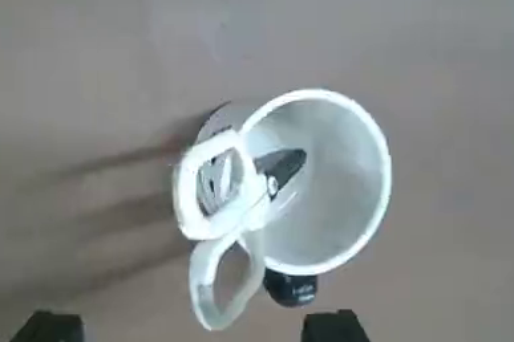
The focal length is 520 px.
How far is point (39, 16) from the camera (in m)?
0.292
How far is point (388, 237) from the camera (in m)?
0.381
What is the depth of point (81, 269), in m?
0.315
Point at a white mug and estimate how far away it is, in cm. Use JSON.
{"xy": [326, 214], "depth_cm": 30.2}
